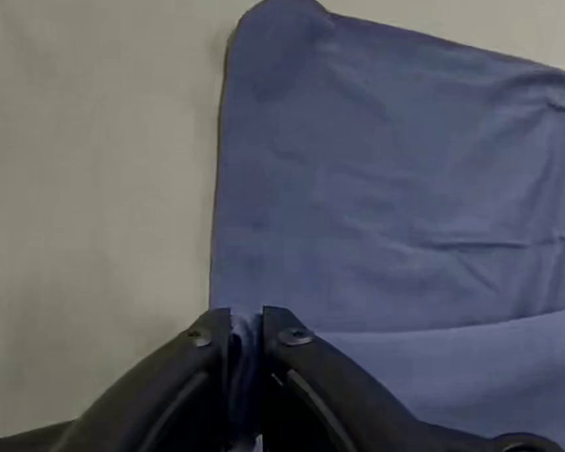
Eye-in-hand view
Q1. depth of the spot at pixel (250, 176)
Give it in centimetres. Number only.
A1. 17.9

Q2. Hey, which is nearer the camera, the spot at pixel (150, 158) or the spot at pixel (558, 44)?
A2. spot at pixel (150, 158)

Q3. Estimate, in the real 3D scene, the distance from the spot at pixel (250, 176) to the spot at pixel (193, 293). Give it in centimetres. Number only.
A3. 6.1

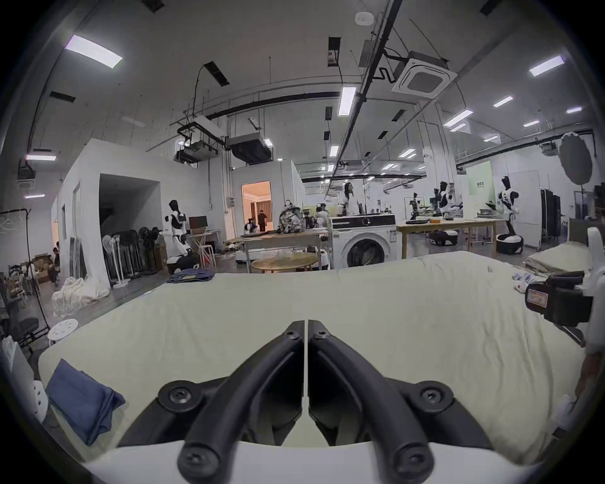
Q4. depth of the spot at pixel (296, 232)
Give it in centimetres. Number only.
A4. 170.5

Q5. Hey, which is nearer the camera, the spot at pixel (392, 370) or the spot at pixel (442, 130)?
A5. spot at pixel (392, 370)

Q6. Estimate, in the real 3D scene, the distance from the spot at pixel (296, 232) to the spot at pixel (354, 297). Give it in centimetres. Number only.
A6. 113.9

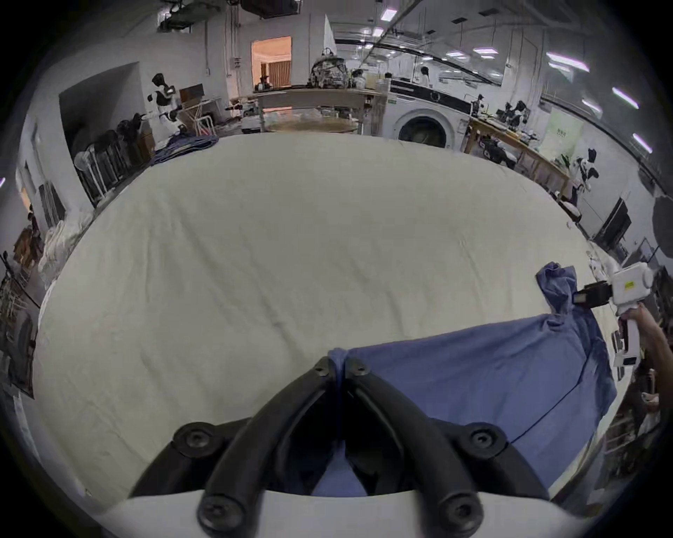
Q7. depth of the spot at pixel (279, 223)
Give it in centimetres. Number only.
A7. 29.5

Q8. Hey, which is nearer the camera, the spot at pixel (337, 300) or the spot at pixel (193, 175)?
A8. spot at pixel (337, 300)

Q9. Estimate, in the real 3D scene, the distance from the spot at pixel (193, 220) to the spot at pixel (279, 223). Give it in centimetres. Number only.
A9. 16.8

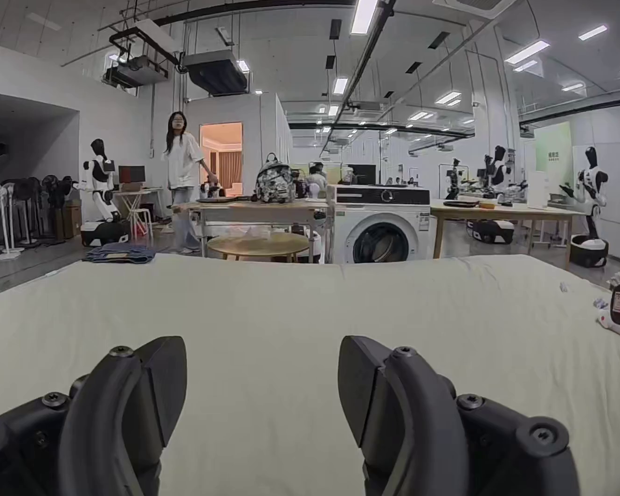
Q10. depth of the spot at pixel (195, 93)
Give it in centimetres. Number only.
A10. 571.0

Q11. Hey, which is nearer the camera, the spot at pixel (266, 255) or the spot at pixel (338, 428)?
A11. spot at pixel (338, 428)

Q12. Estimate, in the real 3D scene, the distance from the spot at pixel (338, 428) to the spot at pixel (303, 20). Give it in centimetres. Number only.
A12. 782.4

